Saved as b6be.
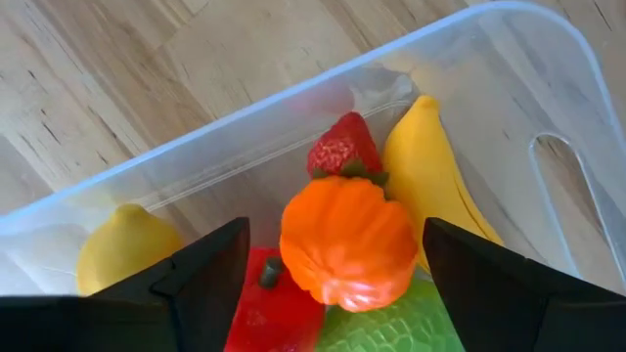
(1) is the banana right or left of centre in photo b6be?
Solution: right
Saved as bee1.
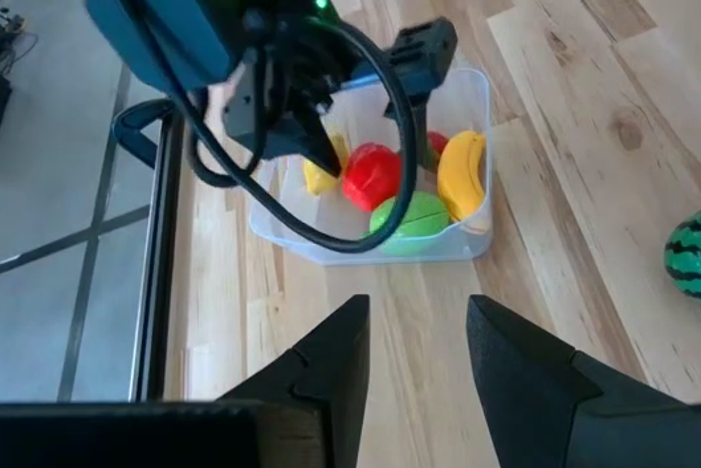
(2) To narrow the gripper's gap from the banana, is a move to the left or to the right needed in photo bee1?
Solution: right
